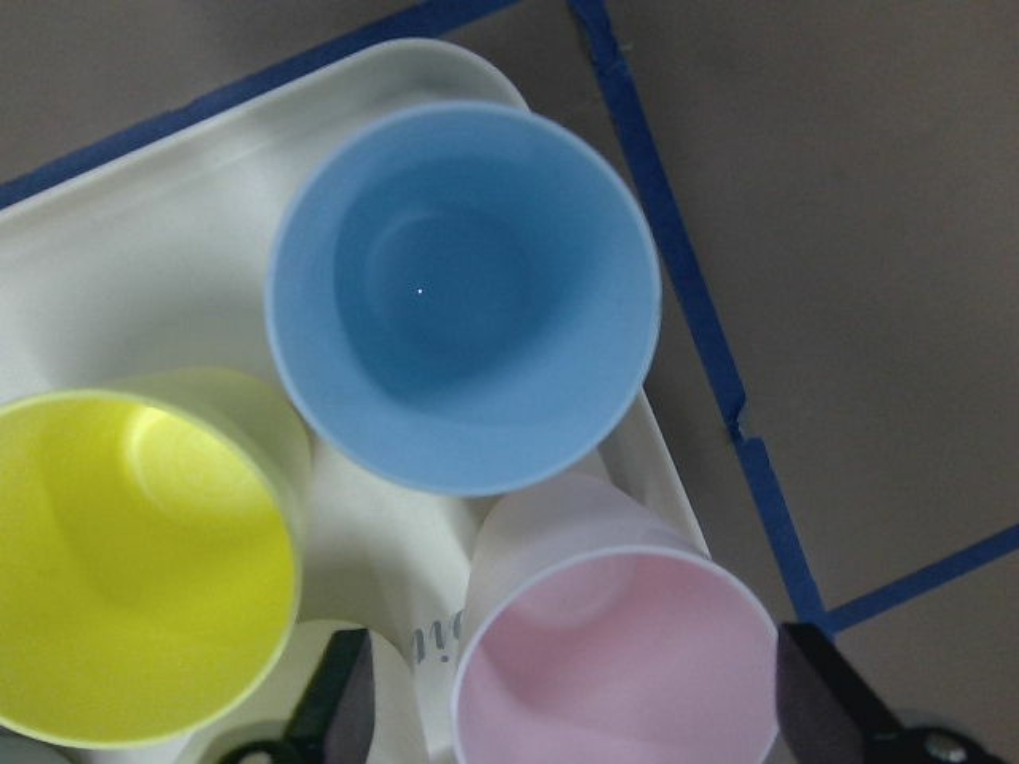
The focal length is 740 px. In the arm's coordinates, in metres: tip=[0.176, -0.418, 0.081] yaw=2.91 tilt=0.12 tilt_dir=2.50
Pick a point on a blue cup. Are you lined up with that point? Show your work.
Blue cup: at (465, 282)
Where the gripper would land: (525, 521)
Offset right in the picture ≈ -0.017 m
Offset up in the picture ≈ 0.078 m
Picture right, in the arm's axes = (cos(yaw), sin(yaw)) = (cos(2.91), sin(2.91)) = (-0.973, 0.230)
Picture up, in the arm's axes = (-sin(yaw), cos(yaw)) = (-0.230, -0.973)
Move = offset right × picture right + offset up × picture up = -0.017 × (-0.973, 0.230) + 0.078 × (-0.230, -0.973) = (-0.001, -0.080) m
Target = tip + move = (0.176, -0.418) + (-0.001, -0.080) = (0.175, -0.498) m
Length of the move = √((-0.001)² + (-0.080)²) = 0.080 m
Lined up (within 0.02 m)? 0.080 ≥ 0.02, so no
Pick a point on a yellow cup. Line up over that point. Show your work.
Yellow cup: at (150, 489)
Where the gripper would land: (525, 521)
Offset right in the picture ≈ -0.111 m
Offset up in the picture ≈ 0.021 m
Picture right, in the arm's axes = (cos(yaw), sin(yaw)) = (cos(2.91), sin(2.91)) = (-0.973, 0.230)
Picture up, in the arm's axes = (-sin(yaw), cos(yaw)) = (-0.230, -0.973)
Move = offset right × picture right + offset up × picture up = -0.111 × (-0.973, 0.230) + 0.021 × (-0.230, -0.973) = (0.103, -0.046) m
Target = tip + move = (0.176, -0.418) + (0.103, -0.046) = (0.279, -0.464) m
Length of the move = √(0.103² + (-0.046)²) = 0.113 m
Lined up already (within 0.02 m)? 0.113 ≥ 0.02, so no
